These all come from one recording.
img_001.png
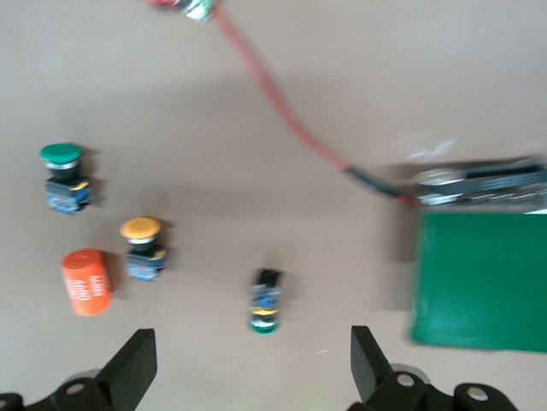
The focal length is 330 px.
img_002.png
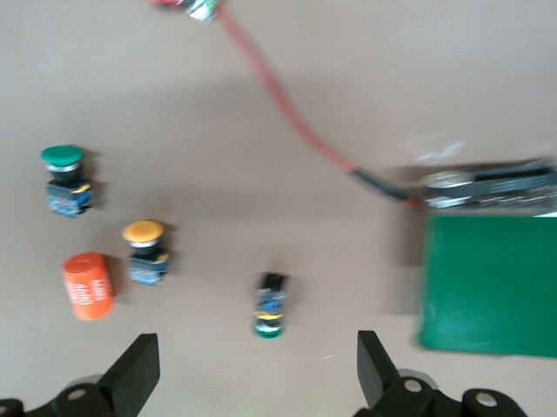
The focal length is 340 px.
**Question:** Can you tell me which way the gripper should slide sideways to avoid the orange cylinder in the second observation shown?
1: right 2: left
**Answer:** 1: right

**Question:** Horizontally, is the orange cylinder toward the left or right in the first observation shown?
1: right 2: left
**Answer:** 2: left

